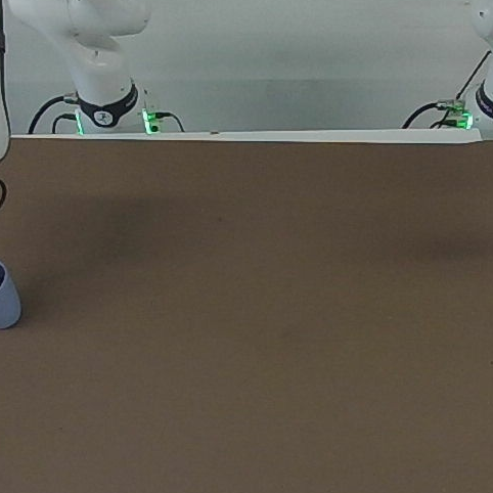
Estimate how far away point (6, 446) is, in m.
0.882
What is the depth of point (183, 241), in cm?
109.8
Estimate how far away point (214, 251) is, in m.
1.085
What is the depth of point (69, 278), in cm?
104.6
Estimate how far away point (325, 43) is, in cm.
178.9
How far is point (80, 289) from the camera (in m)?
1.031
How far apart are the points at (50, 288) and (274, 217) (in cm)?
39.7
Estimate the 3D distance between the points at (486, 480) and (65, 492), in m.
0.572
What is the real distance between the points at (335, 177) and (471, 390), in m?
0.470
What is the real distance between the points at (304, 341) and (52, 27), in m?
0.711
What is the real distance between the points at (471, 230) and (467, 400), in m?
0.326
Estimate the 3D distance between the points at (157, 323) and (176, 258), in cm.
13.0
